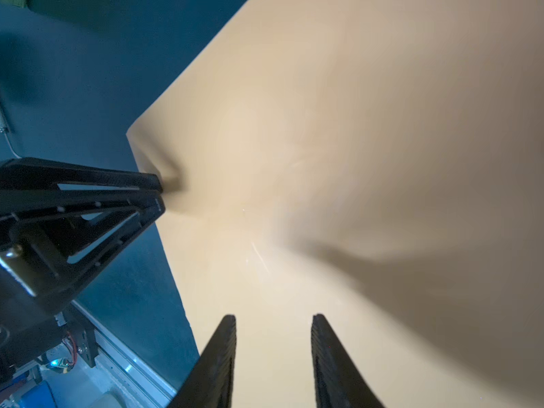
Say the depth of point x=365, y=159.
A) 6.8 centimetres
B) 9.6 centimetres
C) 4.9 centimetres
D) 13.4 centimetres
B
How long would a straight line from point x=498, y=330 to point x=128, y=309 be?
A) 18.9 centimetres
B) 32.2 centimetres
B
What is the direct line distance between point x=156, y=331 and point x=532, y=123?
A) 62.9 centimetres
B) 30.3 centimetres
C) 14.6 centimetres
D) 7.1 centimetres
B
how far past point x=275, y=42 is point x=156, y=331, depth-wise
A) 14.1 centimetres
B) 23.1 centimetres
A
What distance separates point x=498, y=330 from the camera?
A) 1.1 centimetres
B) 4.3 centimetres
C) 8.7 centimetres
D) 2.1 centimetres
C
